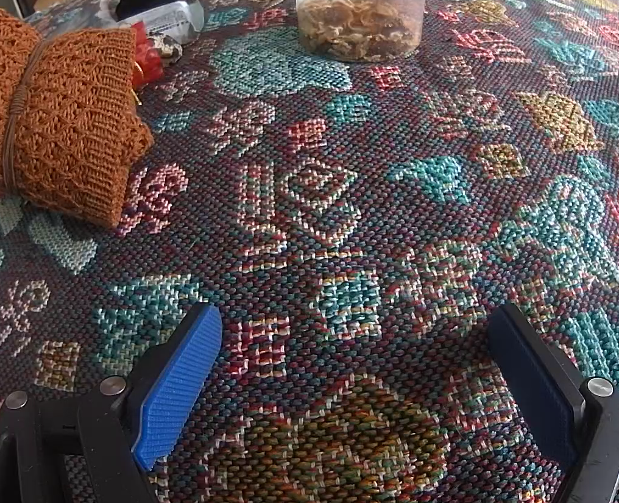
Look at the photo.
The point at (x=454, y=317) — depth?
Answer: About 0.114 m
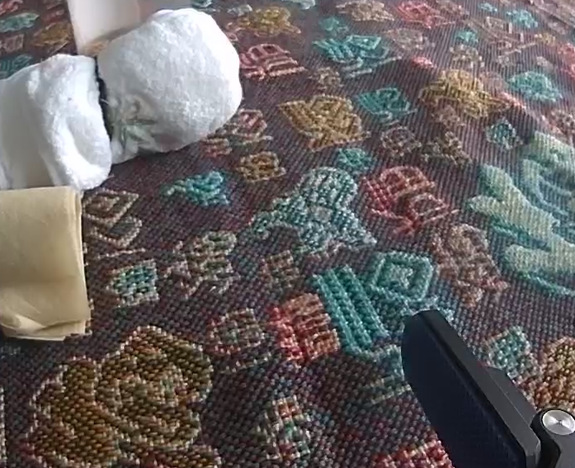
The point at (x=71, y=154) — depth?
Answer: About 0.219 m
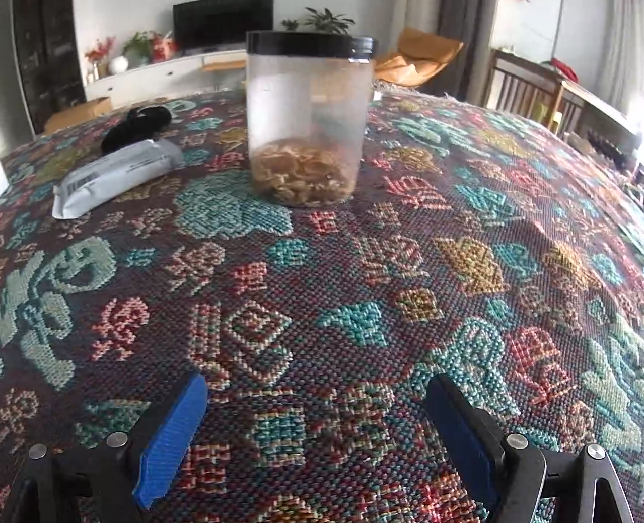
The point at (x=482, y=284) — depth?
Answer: About 0.169 m
